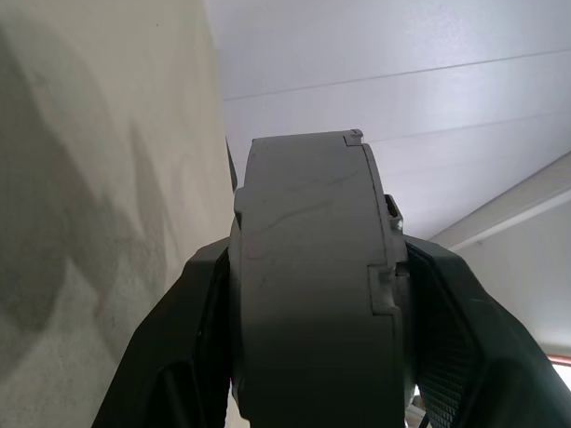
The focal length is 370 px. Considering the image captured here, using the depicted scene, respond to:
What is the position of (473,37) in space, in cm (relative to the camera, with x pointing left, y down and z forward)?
(-43.9, -41.3, 84.9)

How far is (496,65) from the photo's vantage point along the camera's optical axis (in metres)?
0.894

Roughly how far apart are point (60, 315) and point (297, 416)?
84mm

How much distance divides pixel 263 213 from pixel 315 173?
1.8cm

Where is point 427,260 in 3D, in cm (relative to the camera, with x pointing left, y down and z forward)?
(-2.9, 0.9, 7.5)

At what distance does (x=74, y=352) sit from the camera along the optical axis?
11.6 centimetres

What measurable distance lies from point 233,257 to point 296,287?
0.017m

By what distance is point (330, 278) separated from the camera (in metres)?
0.069

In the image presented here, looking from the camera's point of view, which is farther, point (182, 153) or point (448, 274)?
point (182, 153)

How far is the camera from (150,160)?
0.221 metres

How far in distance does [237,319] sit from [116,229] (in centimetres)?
11.0

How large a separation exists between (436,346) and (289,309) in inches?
1.10

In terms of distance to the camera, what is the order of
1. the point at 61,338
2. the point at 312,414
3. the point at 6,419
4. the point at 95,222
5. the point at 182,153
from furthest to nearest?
the point at 182,153, the point at 95,222, the point at 61,338, the point at 6,419, the point at 312,414

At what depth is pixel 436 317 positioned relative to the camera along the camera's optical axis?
6.8 centimetres

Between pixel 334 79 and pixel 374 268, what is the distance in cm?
86.2

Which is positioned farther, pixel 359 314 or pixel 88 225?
pixel 88 225

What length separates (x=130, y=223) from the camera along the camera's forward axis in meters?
0.178

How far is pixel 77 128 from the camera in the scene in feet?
0.456

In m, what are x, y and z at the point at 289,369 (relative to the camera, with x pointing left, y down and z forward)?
(-0.001, 0.028, 0.065)

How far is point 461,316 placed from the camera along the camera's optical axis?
0.062 m

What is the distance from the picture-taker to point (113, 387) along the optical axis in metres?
0.060

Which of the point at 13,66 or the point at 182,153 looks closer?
the point at 13,66

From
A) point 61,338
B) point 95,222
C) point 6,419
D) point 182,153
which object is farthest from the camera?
point 182,153
